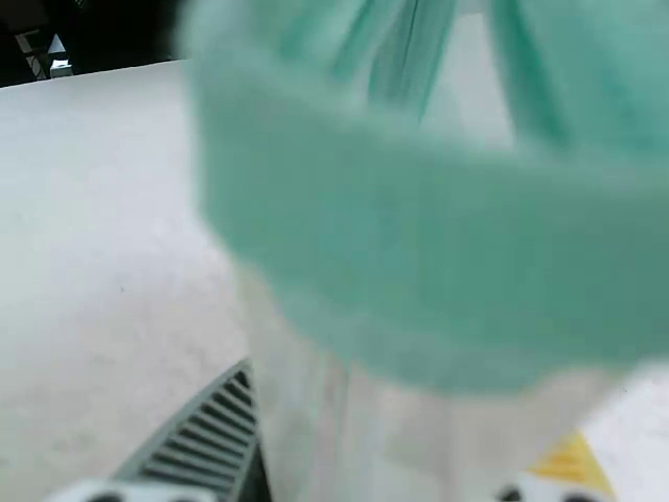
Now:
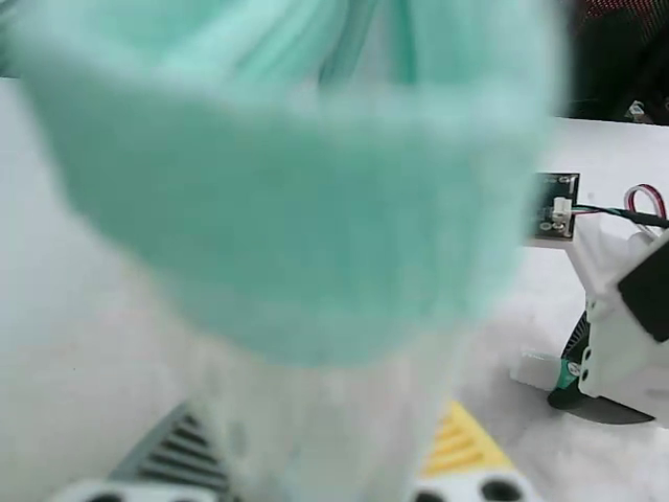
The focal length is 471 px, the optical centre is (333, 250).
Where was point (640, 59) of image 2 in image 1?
out of view
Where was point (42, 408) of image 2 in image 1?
out of view
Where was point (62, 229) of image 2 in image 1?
out of view
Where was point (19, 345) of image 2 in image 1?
out of view
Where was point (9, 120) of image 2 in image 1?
out of view
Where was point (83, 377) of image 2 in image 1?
out of view
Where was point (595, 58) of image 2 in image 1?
out of view
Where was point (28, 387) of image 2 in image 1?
out of view
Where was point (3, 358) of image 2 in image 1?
out of view
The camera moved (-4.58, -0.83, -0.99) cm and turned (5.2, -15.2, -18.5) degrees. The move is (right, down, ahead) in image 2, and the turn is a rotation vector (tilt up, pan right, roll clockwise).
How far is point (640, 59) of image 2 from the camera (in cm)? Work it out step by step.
Same point in image 1: out of view, so can't triangulate
Depth ~ 57.6 cm
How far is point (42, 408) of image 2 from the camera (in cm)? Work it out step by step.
Same point in image 1: out of view, so can't triangulate
Depth ~ 25.1 cm
